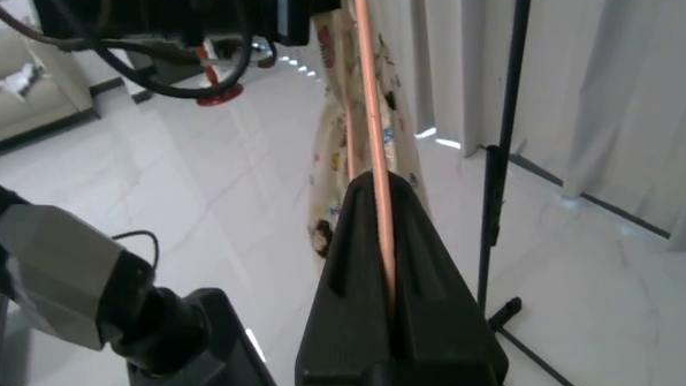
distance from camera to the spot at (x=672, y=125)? around 117.3 cm
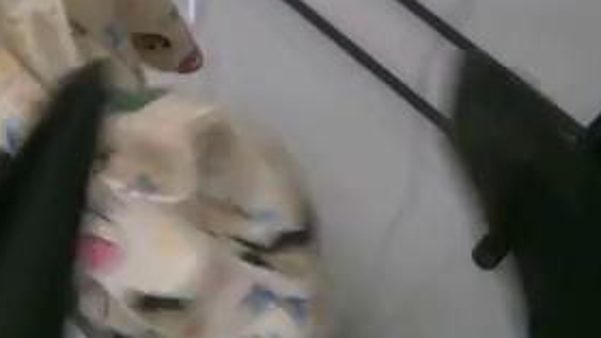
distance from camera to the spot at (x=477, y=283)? around 106.3 cm
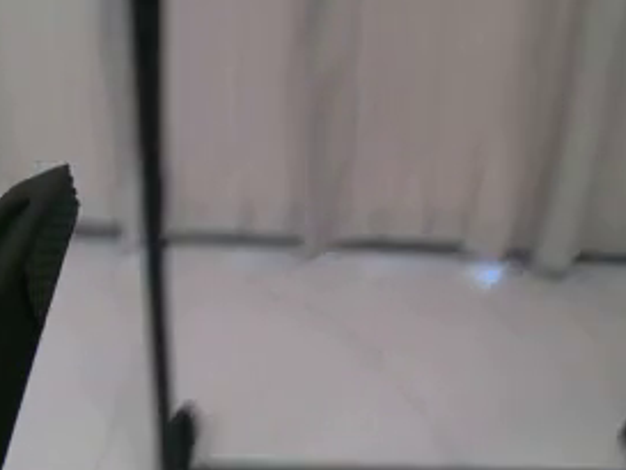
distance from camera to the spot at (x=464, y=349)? around 142.2 cm
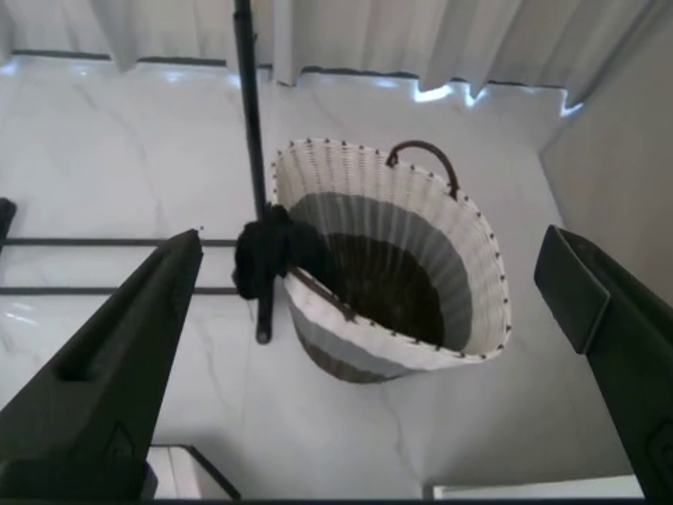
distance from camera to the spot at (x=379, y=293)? around 111.9 cm
